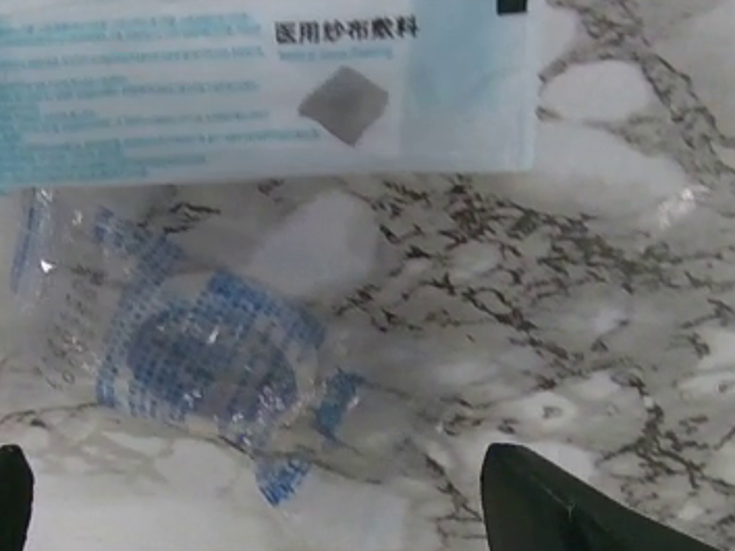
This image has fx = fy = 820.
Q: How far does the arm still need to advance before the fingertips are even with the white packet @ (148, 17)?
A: Close to 1.8 inches.
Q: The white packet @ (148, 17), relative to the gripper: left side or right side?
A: left
